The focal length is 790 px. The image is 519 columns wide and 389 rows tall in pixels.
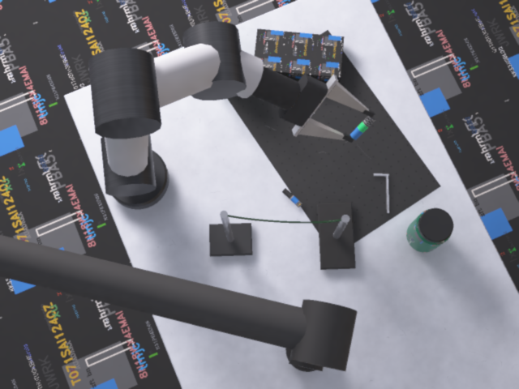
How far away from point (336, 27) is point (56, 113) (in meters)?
1.021

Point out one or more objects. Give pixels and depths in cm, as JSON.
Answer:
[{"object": "battery", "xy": [362, 127], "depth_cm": 137.1}]

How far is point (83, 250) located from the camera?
219.6 cm

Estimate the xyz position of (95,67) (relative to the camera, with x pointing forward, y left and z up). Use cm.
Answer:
(104.1, 21.6, 16.7)

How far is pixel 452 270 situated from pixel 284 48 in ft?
1.745

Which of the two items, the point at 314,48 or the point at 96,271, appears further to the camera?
the point at 314,48

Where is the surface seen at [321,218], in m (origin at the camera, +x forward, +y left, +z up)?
(1.488, -0.117, -0.045)

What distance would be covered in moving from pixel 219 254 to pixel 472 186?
1.018 metres

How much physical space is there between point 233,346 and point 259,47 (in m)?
0.573

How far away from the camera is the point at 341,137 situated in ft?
4.533

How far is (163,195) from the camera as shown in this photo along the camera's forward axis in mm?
1508

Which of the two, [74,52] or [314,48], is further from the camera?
[74,52]

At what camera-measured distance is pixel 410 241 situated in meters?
1.467

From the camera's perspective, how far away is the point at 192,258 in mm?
1489

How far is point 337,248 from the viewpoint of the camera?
147.5cm

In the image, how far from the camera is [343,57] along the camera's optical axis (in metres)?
1.572

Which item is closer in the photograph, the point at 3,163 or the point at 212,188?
the point at 212,188

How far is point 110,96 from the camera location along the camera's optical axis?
1.021 m
